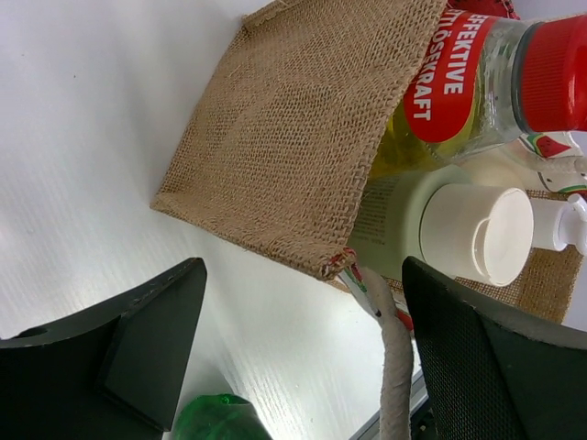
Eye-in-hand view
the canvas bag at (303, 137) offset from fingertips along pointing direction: 2.5 centimeters
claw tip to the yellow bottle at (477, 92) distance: 8.9 centimeters
